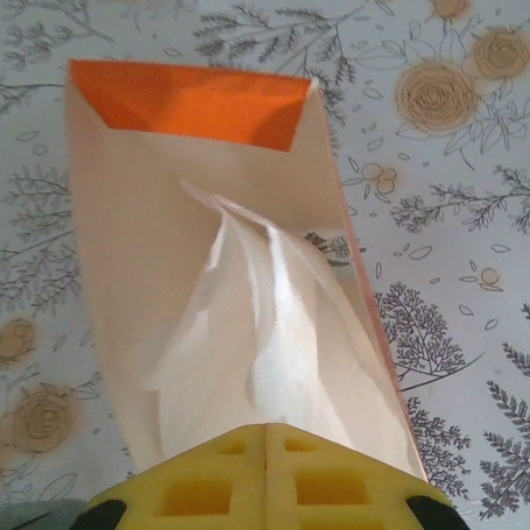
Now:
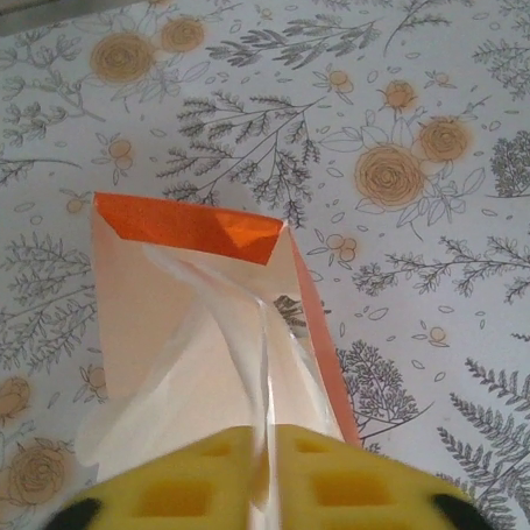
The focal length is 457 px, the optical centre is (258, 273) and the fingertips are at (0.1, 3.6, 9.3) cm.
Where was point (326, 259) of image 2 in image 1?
[361, 191]
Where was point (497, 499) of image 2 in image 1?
out of view
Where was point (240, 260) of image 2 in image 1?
[256, 148]
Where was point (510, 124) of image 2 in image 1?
out of view
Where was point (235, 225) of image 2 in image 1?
[247, 91]
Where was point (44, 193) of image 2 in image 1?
[48, 121]
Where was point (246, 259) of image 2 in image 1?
[263, 145]
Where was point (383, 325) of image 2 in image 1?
[426, 266]
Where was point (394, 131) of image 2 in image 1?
[443, 44]
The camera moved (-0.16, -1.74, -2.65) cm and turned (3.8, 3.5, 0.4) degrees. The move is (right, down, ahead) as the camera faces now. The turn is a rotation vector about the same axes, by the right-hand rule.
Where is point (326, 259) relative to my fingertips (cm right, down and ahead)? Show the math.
In image 1: (361, 191)
Lens distortion: small
Without the rotation = (361, 191) rotated by (-3.8, -3.5, -0.4) degrees = (331, 222)
Shift in y = 222 - 259 = -37 px
Pixels from centre = 222 - 273 = -51 px
Depth = (focal length * move down - pixels from centre * move ahead) / shift = (457 * (-1.74) - (-51) * (-2.65)) / (-37) = (-795.18 - 135.15) / (-37) = -930.33 / (-37) = 25.1 cm
Right of the camera = (x - centre x) * depth / focal length = (326 - 258) * 25.1 / 457 = 3.7 cm
Down from the camera = (y - centre y) * depth / focal length = (259 - 273) * 25.1 / 457 = -0.8 cm
From the fingertips = (right, down, depth) - fingertips = (3.7, -0.8, 25.1) - (0.1, 3.6, 9.3) = (3.6, -4.4, 15.8) cm
Is that point where the fingertips would close? no
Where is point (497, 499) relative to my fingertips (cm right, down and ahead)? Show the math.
In image 1: out of view, so can't triangulate
Depth: about 21.4 cm
Right of the camera: about 11.4 cm
Down from the camera: about 10.7 cm
From the fingertips = (right, down, depth) - fingertips = (11.4, 10.7, 21.4) - (0.1, 3.6, 9.3) = (11.3, 7.1, 12.1) cm
Is that point where the fingertips would close? no
